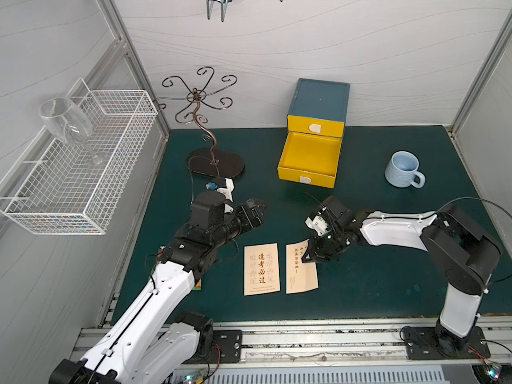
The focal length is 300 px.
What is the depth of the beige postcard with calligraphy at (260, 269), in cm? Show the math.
Endpoints: (243, 270), (277, 268)
Physical size: about 9.8 cm
Size in the image = sqrt((277 - 243)^2 + (270 - 268)^2) = 34 px
Depth = focal length * physical size / size in the image = 300 * 9.8 / 34 = 86.5 cm
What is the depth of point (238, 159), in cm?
112.1
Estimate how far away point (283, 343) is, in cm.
76.4
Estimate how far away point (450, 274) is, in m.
0.508
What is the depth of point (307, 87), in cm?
106.7
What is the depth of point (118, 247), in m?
0.936
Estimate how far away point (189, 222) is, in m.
0.602
